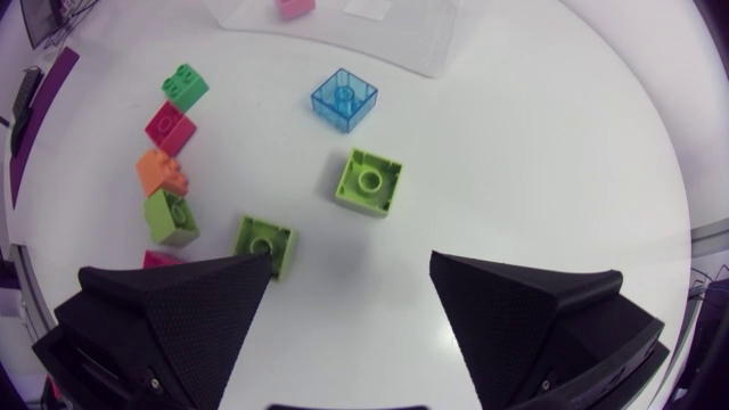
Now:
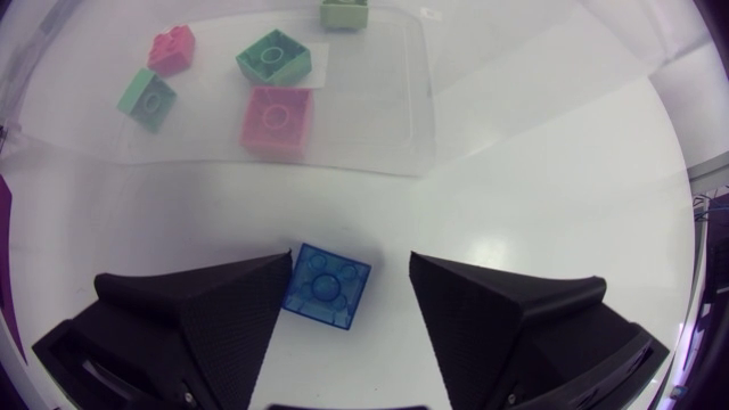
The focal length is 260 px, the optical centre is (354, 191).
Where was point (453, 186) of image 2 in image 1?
[453, 89]
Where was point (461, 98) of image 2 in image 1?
[472, 51]
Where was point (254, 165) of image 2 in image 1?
[327, 44]
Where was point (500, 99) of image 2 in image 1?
[501, 61]
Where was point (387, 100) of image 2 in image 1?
[421, 36]
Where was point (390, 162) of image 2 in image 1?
[413, 63]
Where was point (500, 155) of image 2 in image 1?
[492, 87]
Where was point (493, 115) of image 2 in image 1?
[493, 67]
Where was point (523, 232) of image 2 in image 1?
[503, 139]
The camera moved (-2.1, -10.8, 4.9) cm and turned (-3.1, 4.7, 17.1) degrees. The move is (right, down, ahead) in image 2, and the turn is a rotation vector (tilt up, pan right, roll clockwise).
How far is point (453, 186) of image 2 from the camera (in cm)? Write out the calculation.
In image 1: (453, 89)
Lens distortion: too large to triangulate
Depth ≈ 14.0 cm
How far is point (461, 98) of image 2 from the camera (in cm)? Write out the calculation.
In image 1: (472, 51)
Lens distortion: too large to triangulate
Depth ≈ 15.3 cm
